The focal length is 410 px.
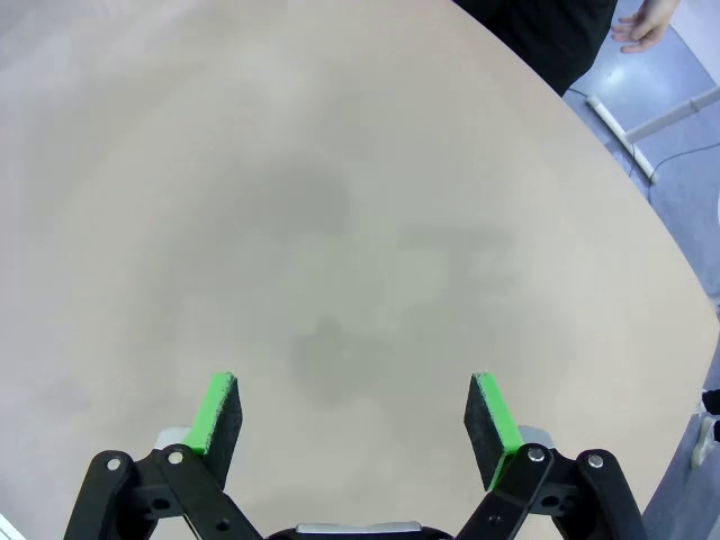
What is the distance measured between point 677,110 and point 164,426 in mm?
1831

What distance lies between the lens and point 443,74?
0.302 metres

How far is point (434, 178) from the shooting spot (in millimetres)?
288

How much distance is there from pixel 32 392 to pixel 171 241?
0.492 ft

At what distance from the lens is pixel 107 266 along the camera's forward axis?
230 mm

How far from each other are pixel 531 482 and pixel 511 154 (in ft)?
0.932

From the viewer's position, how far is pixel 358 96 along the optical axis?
0.282 meters

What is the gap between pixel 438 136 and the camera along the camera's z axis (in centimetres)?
29.3

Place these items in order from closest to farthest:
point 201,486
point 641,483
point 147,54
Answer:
1. point 201,486
2. point 147,54
3. point 641,483

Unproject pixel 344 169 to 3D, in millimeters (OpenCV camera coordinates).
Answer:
(-11, -75, 273)

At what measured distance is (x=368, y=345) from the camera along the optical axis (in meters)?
0.264

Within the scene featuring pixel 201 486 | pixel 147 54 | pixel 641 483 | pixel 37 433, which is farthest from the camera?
pixel 641 483

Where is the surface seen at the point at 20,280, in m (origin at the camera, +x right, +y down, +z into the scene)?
(-0.237, 0.001, 0.212)

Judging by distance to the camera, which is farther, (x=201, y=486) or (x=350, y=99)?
(x=350, y=99)

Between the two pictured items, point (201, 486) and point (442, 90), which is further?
point (442, 90)

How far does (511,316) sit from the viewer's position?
0.953 ft

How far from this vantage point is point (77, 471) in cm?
20.7

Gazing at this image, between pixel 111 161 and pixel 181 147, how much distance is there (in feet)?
0.171

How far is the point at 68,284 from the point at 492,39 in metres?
0.402

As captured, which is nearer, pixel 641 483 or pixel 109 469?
pixel 109 469

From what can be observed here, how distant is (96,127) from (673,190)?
2.186 m

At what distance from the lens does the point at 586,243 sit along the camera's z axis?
317 millimetres

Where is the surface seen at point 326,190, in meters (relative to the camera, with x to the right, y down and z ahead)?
(-0.023, -0.059, 0.268)
